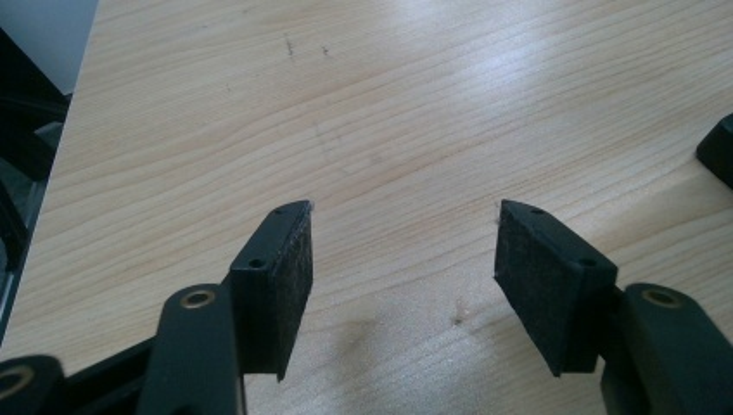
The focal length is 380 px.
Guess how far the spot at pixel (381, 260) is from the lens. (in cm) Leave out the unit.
14.3

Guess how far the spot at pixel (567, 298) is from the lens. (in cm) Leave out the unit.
7.1

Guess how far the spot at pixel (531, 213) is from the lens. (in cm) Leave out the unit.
9.2

